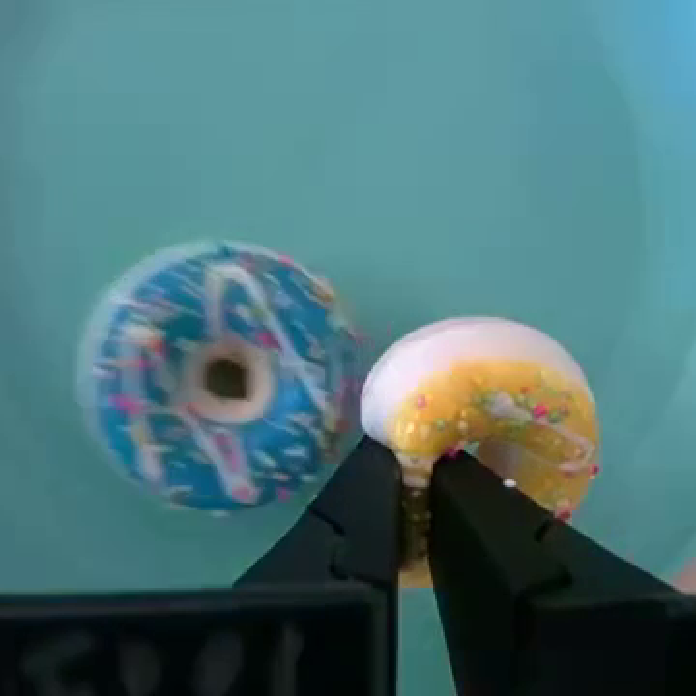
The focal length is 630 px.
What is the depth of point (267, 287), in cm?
11.0
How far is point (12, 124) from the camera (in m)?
0.111
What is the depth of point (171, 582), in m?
0.114
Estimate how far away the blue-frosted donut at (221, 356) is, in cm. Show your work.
Physical size ~ 4.7 cm
Opposite edges: (219, 242), (219, 509)
Apparent size = 509 - 242 = 267 px
Depth = focal length * physical size / apparent size = 630 * 4.7 / 267 = 11.1 cm
